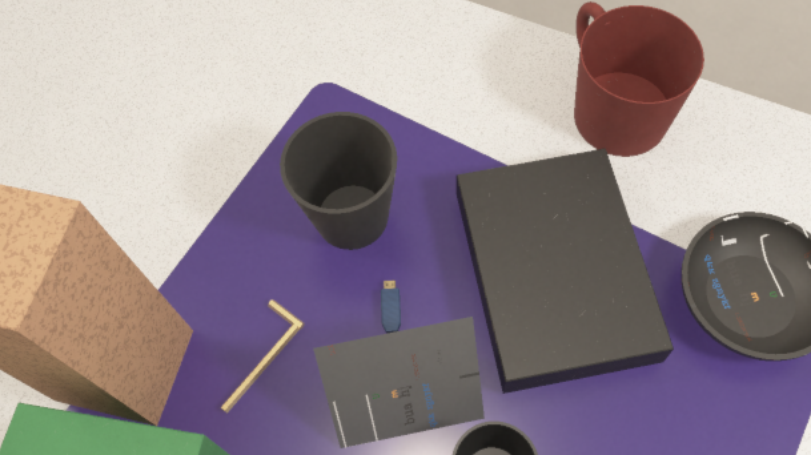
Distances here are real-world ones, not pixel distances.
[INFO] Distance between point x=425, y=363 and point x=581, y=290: 11.7 centimeters
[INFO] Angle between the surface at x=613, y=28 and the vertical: 4 degrees
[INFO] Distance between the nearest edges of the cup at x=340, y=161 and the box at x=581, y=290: 4.7 centimeters
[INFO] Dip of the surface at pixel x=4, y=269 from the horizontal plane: 0 degrees
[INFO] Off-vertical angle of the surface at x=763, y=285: 90 degrees
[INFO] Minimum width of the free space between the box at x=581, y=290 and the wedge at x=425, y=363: 1.5 centimeters
